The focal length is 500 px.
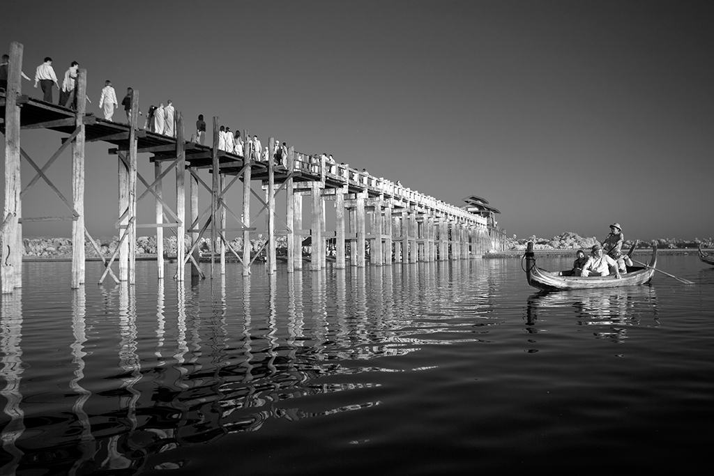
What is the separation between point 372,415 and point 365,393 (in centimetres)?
59

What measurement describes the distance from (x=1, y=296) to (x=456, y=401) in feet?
49.5

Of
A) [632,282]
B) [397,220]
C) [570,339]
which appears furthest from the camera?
[397,220]

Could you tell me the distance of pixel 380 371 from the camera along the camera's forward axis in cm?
521

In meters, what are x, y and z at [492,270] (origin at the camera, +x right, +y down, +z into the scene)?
(9.37, 2.22, 34.50)

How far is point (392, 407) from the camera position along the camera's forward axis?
13.0 feet

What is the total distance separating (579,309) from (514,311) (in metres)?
1.47

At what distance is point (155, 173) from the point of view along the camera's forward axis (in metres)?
23.1

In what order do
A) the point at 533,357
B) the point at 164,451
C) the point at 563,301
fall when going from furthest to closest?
the point at 563,301 → the point at 533,357 → the point at 164,451

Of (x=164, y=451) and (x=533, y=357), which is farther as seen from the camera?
(x=533, y=357)

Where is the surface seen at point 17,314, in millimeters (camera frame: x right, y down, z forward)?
(-7147, 1616, 10516)

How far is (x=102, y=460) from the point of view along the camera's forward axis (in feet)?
9.71

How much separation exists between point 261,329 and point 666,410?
5.84 m

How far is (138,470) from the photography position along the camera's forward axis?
9.27ft

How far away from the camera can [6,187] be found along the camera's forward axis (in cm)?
1345

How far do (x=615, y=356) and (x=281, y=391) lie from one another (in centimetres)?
396

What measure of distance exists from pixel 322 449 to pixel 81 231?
15.2 metres

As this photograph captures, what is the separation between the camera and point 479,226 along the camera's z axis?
244ft

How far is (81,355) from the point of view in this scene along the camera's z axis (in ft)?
20.2

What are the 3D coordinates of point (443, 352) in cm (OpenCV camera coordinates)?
(106, 141, 612)

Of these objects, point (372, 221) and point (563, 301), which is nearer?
point (563, 301)

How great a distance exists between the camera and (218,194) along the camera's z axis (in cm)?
2262

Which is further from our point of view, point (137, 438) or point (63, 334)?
point (63, 334)
